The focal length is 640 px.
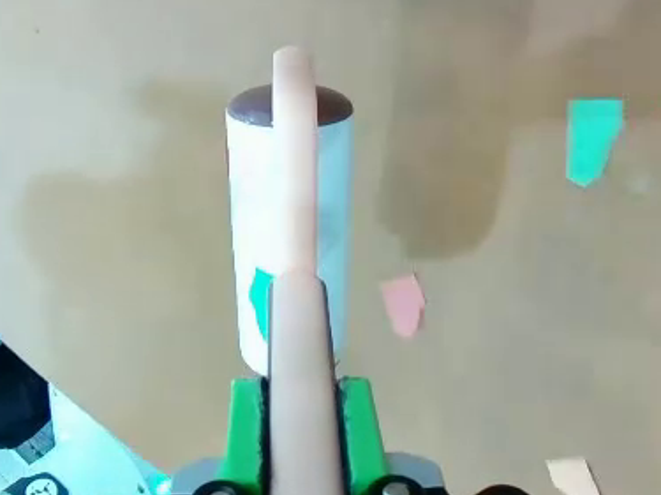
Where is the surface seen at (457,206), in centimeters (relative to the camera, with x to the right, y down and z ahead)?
(5.7, -1.8, 28.2)

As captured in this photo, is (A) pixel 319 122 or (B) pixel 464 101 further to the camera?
(B) pixel 464 101

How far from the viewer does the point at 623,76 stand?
0.22 m

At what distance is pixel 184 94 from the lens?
35.0cm

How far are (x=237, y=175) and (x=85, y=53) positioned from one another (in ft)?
0.83

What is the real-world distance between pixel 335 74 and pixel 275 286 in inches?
5.88

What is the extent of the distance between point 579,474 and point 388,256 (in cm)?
14.7

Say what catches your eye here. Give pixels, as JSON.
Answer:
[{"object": "green fleck", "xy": [261, 302]}]

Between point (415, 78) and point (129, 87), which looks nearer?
point (415, 78)

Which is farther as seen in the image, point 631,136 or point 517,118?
point 517,118

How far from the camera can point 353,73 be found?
287mm

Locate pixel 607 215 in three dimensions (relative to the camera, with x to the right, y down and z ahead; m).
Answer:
(0.113, -0.014, 0.245)

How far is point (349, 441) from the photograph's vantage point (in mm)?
129

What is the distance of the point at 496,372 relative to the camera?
0.30m

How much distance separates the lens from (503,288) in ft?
0.92

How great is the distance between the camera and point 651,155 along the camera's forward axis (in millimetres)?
226

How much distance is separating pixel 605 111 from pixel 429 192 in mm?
89

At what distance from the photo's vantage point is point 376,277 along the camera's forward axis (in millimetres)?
319
